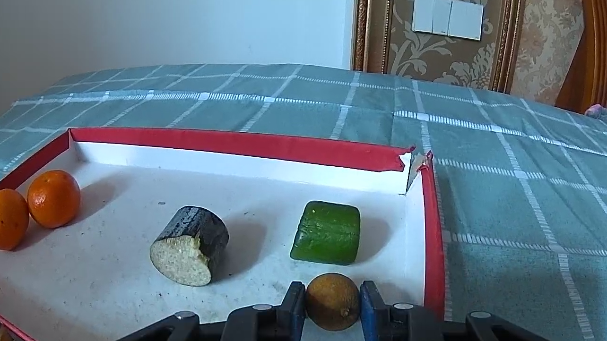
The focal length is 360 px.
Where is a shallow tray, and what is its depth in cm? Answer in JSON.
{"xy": [433, 232], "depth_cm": 17.1}
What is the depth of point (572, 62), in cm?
76.7
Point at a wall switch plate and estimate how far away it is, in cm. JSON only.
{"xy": [443, 16], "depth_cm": 67.4}
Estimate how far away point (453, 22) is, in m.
0.685
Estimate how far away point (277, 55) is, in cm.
77.6
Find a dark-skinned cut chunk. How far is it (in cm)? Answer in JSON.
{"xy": [191, 245], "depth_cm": 15.7}
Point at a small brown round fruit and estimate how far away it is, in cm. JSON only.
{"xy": [333, 302], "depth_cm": 12.7}
